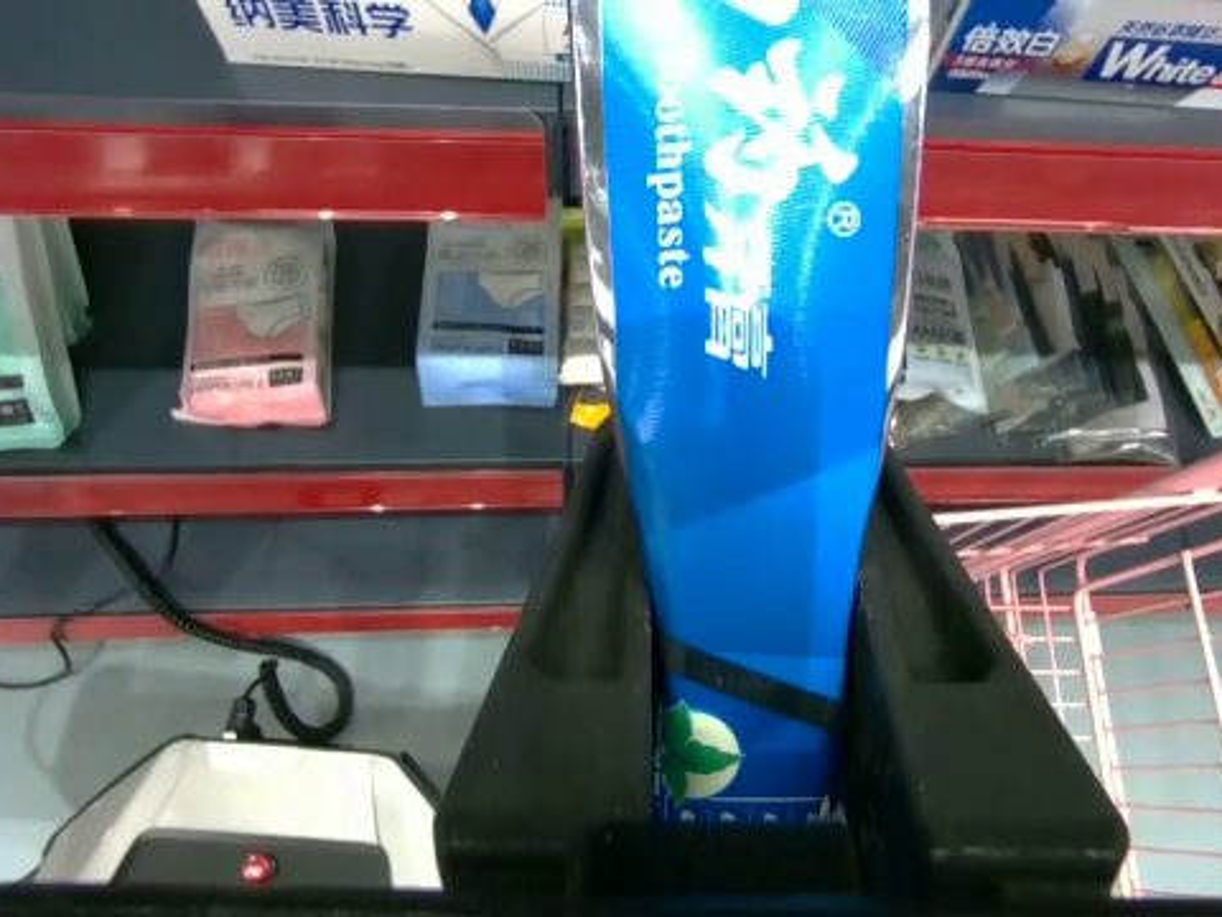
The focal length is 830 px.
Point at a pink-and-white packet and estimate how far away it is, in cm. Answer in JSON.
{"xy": [260, 266], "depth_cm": 72.0}
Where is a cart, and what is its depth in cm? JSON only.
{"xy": [1200, 739], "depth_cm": 118.6}
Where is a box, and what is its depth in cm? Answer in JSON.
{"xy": [497, 39], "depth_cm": 31.9}
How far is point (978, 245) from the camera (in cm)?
75.8
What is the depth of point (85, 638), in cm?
106.0
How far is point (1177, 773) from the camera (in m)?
1.172
